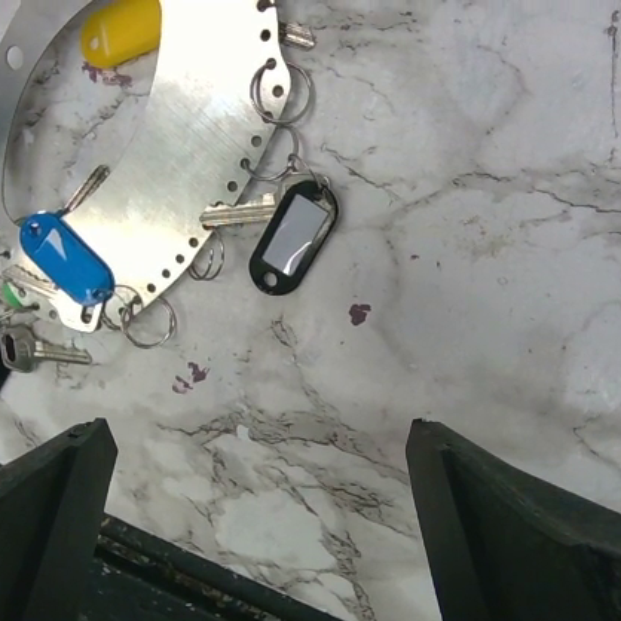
- A tool is carried from the yellow tag @ 121,30 straight over to the black tag @ 296,233. Does it head right or left in the picture?
- right
- Looking at a transparency of this image from its reverse side, is the yellow tag @ 121,30 to the left or right?
- right
- After rotating the image 360 degrees, is the black tag @ 296,233 on the right or left of the blue tag @ 55,248?
- right
